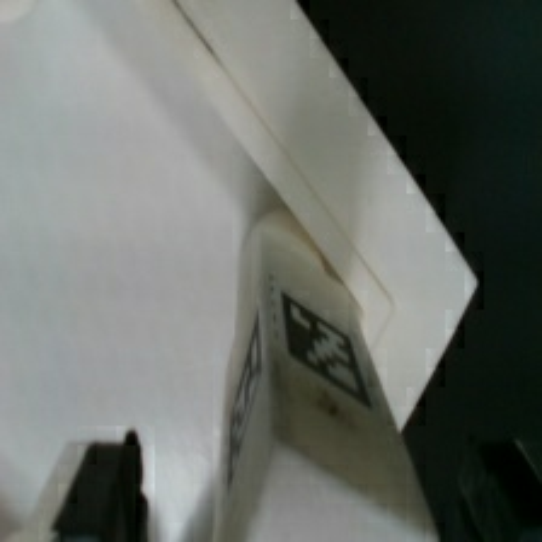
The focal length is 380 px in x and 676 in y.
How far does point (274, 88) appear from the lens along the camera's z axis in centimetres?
11.3

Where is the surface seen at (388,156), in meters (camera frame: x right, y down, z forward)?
(0.035, -0.019, 0.118)

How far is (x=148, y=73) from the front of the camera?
0.14 meters

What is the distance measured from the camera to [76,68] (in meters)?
0.13

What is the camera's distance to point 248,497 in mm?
62

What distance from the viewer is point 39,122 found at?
0.14 meters

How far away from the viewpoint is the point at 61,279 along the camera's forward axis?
0.480 feet

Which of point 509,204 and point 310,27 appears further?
point 509,204

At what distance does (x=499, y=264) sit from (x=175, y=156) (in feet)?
0.43

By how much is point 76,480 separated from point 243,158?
87 mm

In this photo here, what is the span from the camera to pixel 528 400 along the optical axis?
171 millimetres

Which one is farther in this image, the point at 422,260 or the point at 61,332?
the point at 61,332

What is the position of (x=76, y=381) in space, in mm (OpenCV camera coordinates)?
(-80, 26, 154)

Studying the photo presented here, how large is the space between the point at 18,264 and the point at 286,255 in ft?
0.34

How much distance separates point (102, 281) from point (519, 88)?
164 millimetres

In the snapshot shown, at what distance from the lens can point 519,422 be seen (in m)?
0.17

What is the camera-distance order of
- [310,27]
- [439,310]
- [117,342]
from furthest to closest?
1. [117,342]
2. [439,310]
3. [310,27]

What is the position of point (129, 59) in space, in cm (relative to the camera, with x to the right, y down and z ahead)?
(-5.1, -4.1, 13.3)

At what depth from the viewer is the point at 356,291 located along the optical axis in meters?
0.13

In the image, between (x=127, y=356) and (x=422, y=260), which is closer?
(x=422, y=260)

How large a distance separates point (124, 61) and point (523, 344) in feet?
0.57

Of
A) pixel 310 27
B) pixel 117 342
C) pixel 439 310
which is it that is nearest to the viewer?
pixel 310 27
